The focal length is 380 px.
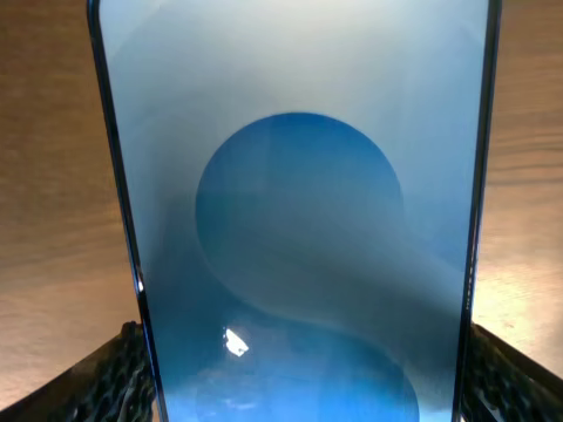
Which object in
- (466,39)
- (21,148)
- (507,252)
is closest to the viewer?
(466,39)

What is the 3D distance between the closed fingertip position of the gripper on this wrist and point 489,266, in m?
0.21

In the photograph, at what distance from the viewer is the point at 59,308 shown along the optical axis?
0.688 ft

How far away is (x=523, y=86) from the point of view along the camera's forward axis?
232mm

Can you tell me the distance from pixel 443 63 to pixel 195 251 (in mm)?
63

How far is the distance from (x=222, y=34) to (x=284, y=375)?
76mm

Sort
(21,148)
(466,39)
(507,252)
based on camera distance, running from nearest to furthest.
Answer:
(466,39) → (21,148) → (507,252)

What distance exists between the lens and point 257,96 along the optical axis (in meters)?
0.07

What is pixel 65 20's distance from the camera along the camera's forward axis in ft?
0.61

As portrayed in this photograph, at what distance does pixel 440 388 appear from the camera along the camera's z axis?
88 mm

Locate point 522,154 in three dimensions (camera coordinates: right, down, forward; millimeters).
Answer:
(160, -38, 241)

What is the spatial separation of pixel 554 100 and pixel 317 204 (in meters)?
0.24

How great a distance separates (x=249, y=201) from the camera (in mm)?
80

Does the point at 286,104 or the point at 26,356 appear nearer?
the point at 286,104

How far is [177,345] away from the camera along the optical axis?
3.57 inches

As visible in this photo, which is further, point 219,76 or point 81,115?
point 81,115

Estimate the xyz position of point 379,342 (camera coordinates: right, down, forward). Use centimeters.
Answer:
(2.3, 3.1, 8.7)

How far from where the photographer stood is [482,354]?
0.261 feet

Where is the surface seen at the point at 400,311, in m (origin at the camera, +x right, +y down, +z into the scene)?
(0.027, 0.023, 0.084)

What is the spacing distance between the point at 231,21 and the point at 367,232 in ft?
0.16

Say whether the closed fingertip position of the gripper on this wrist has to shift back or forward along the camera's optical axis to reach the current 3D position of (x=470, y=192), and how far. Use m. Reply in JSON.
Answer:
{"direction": "back", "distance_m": 0.018}

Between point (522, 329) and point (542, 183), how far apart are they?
10.9cm

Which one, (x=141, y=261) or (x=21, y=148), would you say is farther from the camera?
(x=21, y=148)

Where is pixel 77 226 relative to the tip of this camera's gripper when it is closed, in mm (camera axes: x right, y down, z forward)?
(-111, -26, 109)

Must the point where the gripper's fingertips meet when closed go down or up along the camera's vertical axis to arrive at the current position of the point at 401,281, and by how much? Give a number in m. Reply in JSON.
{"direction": "up", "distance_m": 0.018}

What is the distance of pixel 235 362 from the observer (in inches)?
3.58
